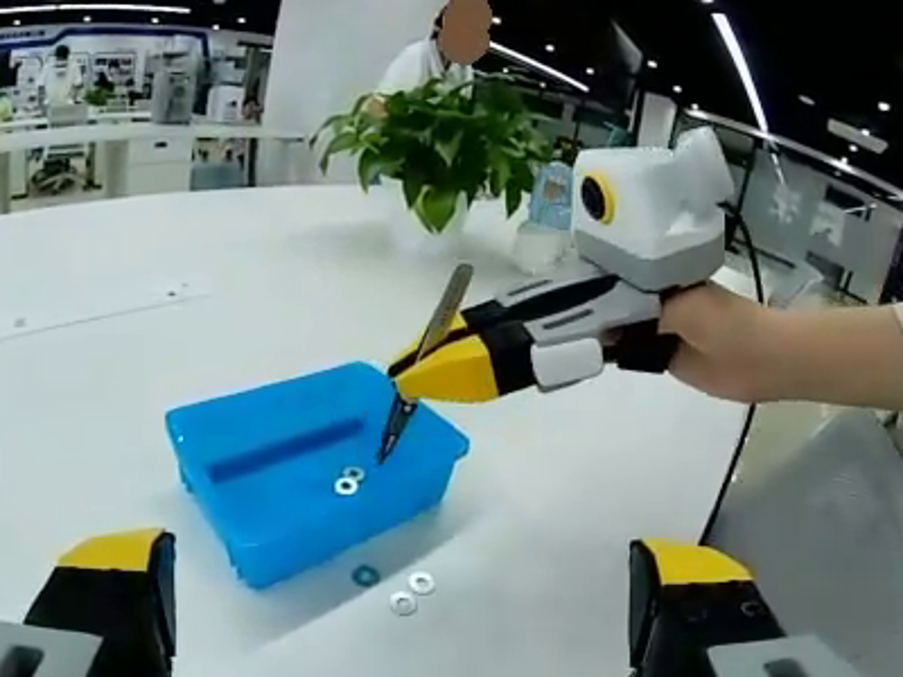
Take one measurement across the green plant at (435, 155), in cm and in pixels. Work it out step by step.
True size ≈ 31.8 cm
Endpoints: (358, 173), (539, 132)
Apparent size = √((539 − 358)² + (173 − 132)²) = 186 px
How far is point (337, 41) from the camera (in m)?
2.55
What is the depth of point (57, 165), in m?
3.46
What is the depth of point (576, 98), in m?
4.47
